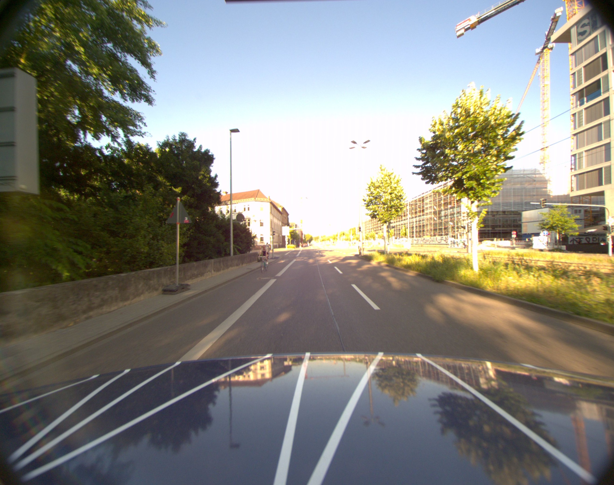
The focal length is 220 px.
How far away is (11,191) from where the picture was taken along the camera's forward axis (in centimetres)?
325

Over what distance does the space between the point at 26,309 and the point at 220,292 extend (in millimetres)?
4790

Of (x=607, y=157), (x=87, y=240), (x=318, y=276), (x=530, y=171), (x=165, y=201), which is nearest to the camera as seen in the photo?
(x=87, y=240)

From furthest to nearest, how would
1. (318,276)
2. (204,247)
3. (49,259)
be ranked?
(204,247) > (318,276) > (49,259)

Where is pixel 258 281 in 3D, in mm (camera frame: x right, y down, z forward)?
(-2281, 1689, 9911)

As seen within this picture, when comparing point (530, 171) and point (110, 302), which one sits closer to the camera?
point (110, 302)

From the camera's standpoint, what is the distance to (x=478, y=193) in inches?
296

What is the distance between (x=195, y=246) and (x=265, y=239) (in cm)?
4289

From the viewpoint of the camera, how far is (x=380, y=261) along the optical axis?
15.4 meters

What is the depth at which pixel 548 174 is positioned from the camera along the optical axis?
199 feet

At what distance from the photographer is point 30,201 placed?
351 centimetres

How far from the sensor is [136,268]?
22.9 ft

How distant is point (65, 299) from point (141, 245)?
130 inches

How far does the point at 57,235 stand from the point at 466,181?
42.2ft

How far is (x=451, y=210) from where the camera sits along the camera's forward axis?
68796 millimetres

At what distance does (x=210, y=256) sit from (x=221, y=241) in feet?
4.29

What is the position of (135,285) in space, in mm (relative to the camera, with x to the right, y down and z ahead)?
(-4461, 1039, 5563)

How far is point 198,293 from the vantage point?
23.9ft

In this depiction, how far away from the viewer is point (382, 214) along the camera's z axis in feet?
56.5

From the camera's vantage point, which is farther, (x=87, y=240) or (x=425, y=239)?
(x=425, y=239)

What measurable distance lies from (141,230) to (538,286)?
11.9m

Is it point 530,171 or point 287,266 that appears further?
point 530,171

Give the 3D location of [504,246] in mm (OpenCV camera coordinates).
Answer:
(40273, 248, 44321)
